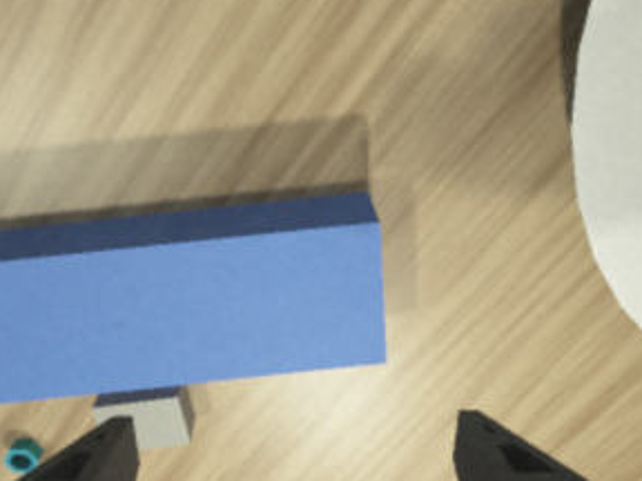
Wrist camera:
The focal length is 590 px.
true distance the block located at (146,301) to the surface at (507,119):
14 centimeters.
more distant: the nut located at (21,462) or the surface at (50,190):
The nut located at (21,462).
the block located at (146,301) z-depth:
19 centimeters.
